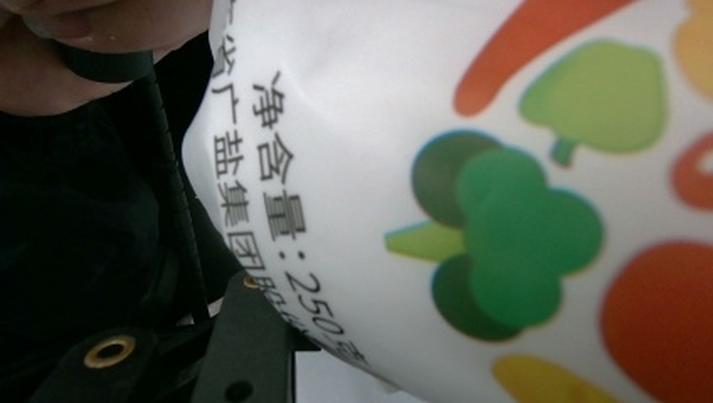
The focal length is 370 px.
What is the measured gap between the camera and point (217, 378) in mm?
68

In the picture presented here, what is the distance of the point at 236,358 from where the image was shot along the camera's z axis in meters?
0.072

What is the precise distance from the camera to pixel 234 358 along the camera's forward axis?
0.237ft

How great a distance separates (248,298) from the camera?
0.089 metres
